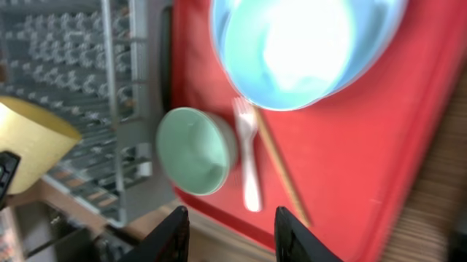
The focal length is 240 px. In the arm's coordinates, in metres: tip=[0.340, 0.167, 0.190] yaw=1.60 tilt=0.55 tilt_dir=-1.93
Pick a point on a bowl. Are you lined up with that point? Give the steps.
Bowl: at (195, 139)
Going straight down, the gripper lands at: (320, 126)
Gap right in the picture ≈ -0.178 m
Gap up in the picture ≈ -0.040 m
Picture right, in the arm's axes = (cos(yaw), sin(yaw)) = (cos(1.60), sin(1.60)) = (-0.029, 1.000)
Picture up, in the arm's axes = (-sin(yaw), cos(yaw)) = (-1.000, -0.029)
Move = gap right * picture right + gap up * picture up = -0.178 * (-0.029, 1.000) + (-0.040) * (-1.000, -0.029) = (0.045, -0.177) m
New position = tip + move = (0.340, 0.167) + (0.045, -0.177) = (0.385, -0.010) m
Length of the move = sqrt(0.045^2 + (-0.177)^2) = 0.183 m
Lined up (within 0.02 m)? 0.183 >= 0.02, so no
